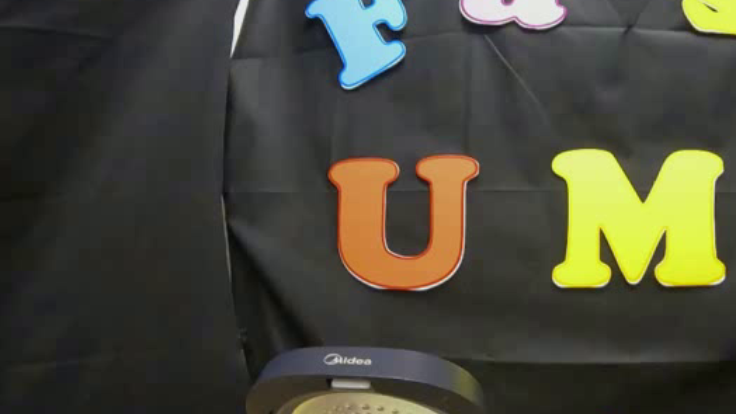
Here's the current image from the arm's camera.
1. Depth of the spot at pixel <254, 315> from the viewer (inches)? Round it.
41 inches
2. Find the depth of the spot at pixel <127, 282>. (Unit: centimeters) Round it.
81 centimeters
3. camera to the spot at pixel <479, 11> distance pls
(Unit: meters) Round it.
0.85 meters
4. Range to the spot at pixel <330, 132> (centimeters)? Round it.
100 centimeters
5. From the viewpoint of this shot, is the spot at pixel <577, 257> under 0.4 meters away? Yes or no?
no
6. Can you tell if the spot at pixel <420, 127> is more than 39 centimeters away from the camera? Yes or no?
yes
